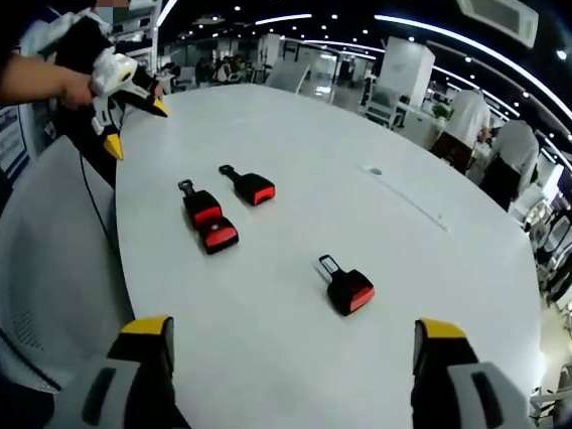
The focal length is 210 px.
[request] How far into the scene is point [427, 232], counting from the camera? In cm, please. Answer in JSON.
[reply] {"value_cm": 37.5}
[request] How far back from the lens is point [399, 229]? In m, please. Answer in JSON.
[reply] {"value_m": 0.369}
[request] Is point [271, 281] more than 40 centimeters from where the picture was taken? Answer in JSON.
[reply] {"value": false}
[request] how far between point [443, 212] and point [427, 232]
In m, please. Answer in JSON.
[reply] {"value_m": 0.139}
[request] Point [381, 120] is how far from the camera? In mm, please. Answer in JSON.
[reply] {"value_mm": 2724}
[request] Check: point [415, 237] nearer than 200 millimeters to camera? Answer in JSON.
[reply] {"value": false}
